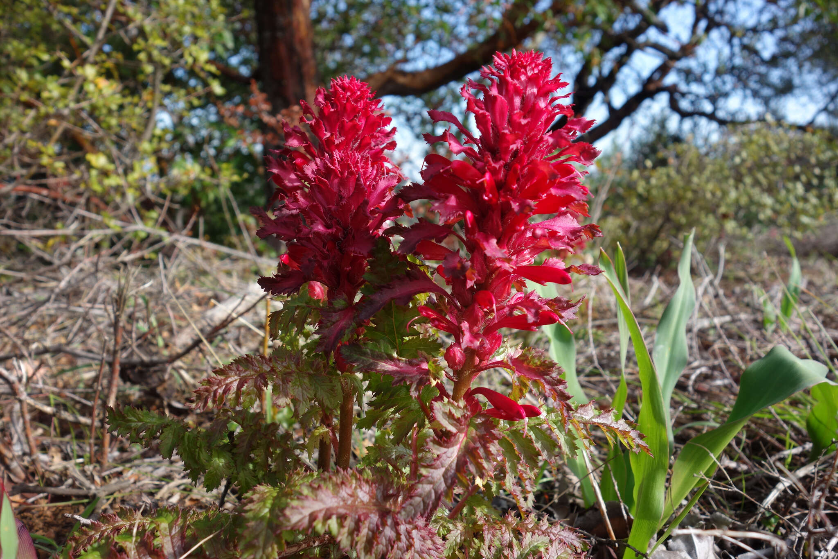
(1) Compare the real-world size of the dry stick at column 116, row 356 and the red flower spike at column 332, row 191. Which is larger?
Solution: my pick is the dry stick
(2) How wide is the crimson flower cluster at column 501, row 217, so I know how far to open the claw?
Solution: Best guess: 7 cm.
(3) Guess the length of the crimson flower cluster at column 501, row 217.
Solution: Looks like 12 cm.
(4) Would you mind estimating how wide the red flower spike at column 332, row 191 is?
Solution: Just about 5 cm.
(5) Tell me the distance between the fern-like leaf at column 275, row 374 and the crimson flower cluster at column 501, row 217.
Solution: Close to 10 cm.
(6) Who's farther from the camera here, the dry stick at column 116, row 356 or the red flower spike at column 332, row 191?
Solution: The dry stick is further.
